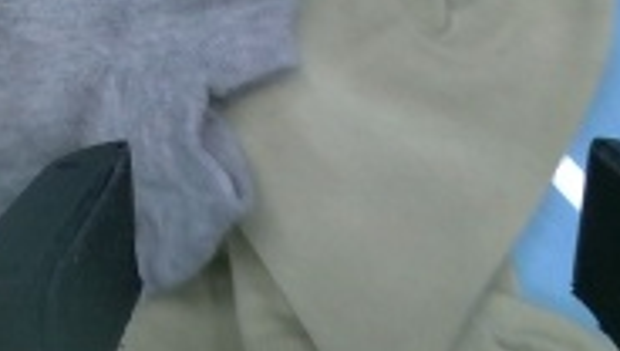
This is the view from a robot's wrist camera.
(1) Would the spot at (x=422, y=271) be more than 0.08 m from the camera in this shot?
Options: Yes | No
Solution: Yes
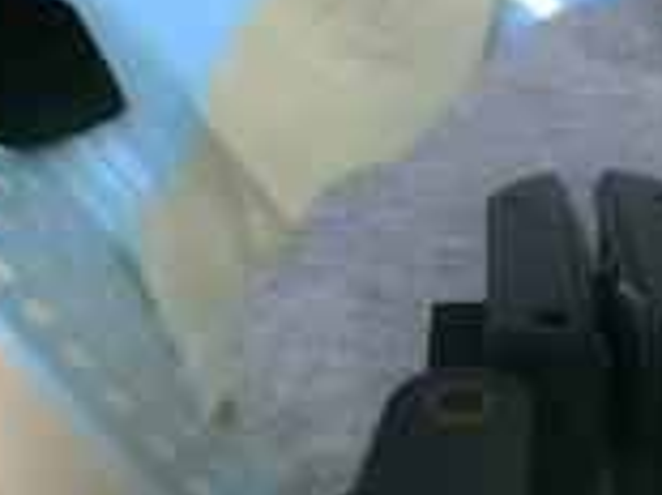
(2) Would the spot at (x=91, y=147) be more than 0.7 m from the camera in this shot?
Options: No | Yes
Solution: No
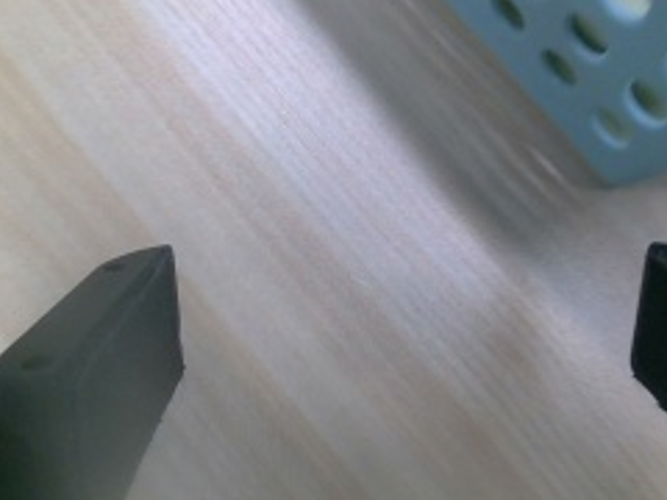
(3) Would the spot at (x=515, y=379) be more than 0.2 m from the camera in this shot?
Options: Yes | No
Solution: No
